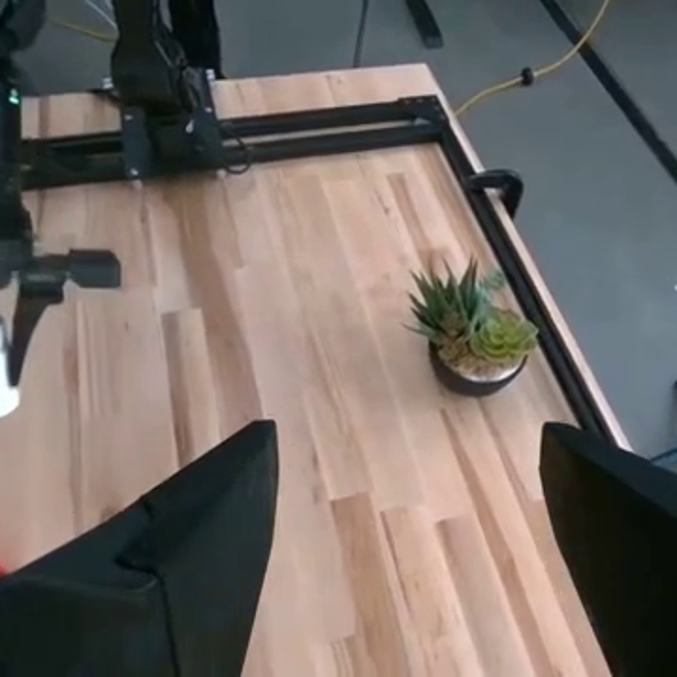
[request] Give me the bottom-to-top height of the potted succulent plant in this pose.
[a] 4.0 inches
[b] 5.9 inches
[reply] [a]
